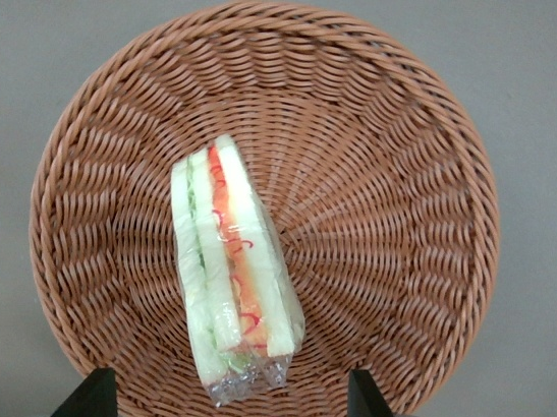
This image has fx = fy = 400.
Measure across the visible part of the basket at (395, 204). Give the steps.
True size ≈ 28.6 cm
Opposite edges: (101, 67), (430, 395)
Size in the image = sqrt((430 - 101)^2 + (395 - 67)^2) = 465 px
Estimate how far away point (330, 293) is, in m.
0.290
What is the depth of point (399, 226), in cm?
28.0
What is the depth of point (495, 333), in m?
0.310
